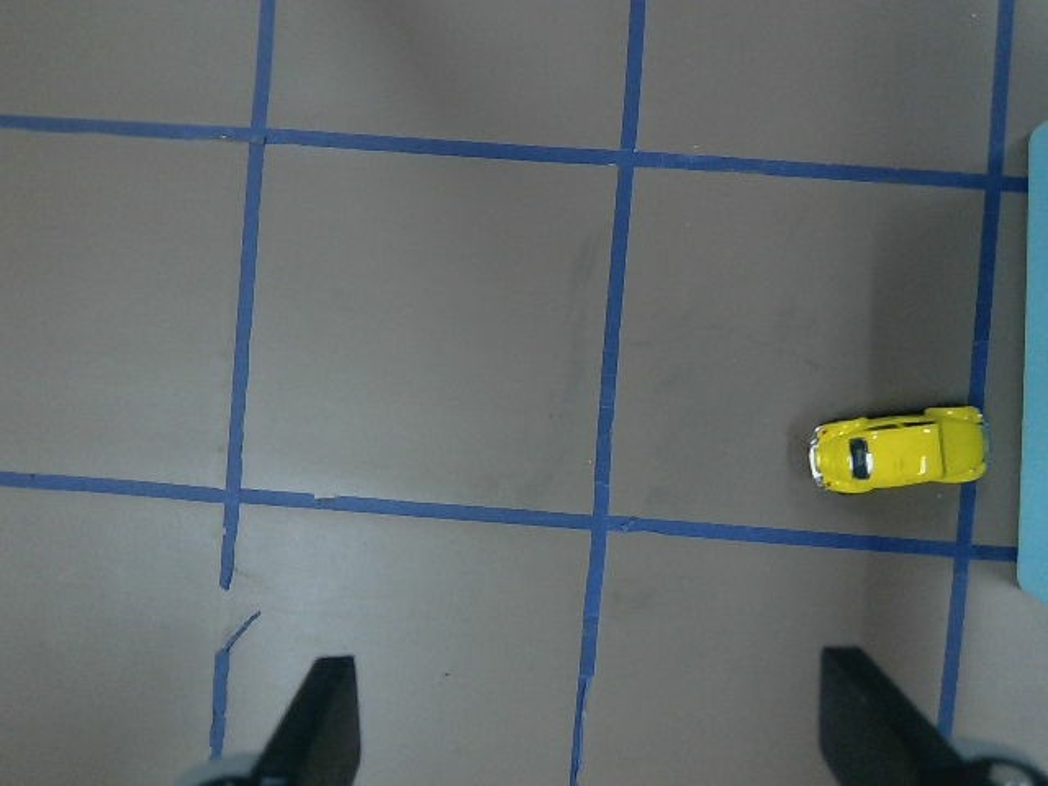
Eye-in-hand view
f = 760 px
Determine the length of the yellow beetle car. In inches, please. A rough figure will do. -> 4
